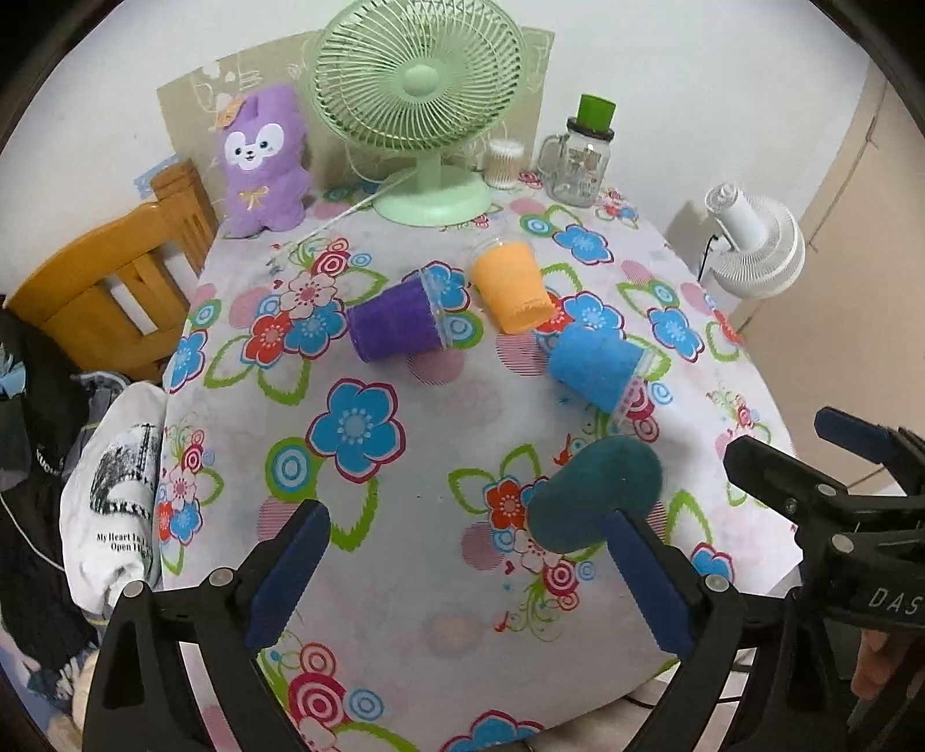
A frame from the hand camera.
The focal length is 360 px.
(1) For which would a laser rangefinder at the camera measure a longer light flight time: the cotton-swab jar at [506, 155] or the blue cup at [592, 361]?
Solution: the cotton-swab jar
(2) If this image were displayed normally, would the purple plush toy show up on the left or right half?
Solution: left
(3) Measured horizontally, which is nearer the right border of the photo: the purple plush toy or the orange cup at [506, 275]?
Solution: the orange cup
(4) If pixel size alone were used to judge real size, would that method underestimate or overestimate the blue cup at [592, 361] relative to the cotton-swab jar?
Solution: overestimate
